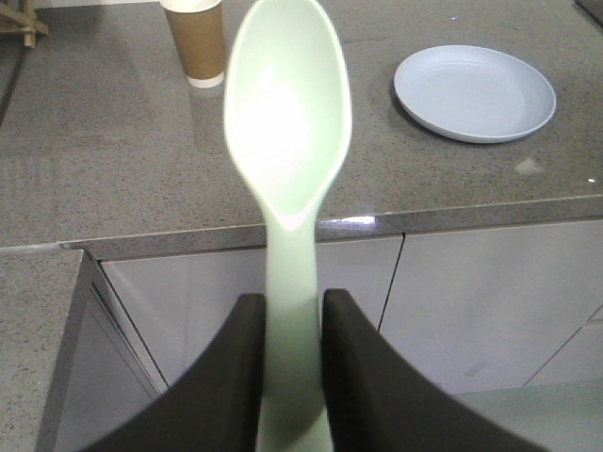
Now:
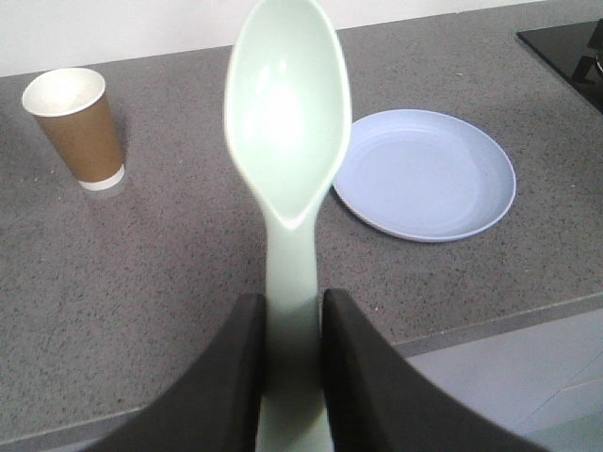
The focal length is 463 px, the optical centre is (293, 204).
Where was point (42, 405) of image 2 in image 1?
[163, 218]
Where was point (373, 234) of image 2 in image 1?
[427, 136]
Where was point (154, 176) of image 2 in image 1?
hidden
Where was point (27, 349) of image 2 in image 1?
[151, 184]
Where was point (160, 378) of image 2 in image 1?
[251, 211]
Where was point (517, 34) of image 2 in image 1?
[575, 1]
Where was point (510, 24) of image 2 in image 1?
out of view
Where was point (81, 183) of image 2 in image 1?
[190, 79]
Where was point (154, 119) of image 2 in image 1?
hidden
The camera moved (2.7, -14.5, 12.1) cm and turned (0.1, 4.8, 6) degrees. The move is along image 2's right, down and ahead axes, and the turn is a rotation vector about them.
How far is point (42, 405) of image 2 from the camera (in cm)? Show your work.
Match in image 1: (163, 218)
Lens distortion: small
Without the rotation = (163, 218) rotated by (-0.1, -4.8, -6) degrees = (122, 235)
Disparity in y = 235 - 405 = -170 px
Pixels from centre = 235 - 204 = 31 px
Depth = (focal length × move down - pixels from centre × move ahead) / disparity = (463 × (-14.5) - 31 × 12.1) / (-170) = (-6713.5 - 375.1) / (-170) = -7088.6 / (-170) = 41.7 cm
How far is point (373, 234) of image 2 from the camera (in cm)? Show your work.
Match in image 1: (427, 136)
Lens distortion: small
Without the rotation = (427, 136) rotated by (-0.1, -4.8, -6) degrees = (378, 127)
Disparity in y = 127 - 234 = -107 px
Pixels from centre = 127 - 204 = -77 px
Depth = (focal length × move down - pixels from centre × move ahead) / disparity = (463 × (-14.5) - (-77) × 12.1) / (-107) = (-6713.5 - (-931.7)) / (-107) = -5781.8 / (-107) = 54.0 cm
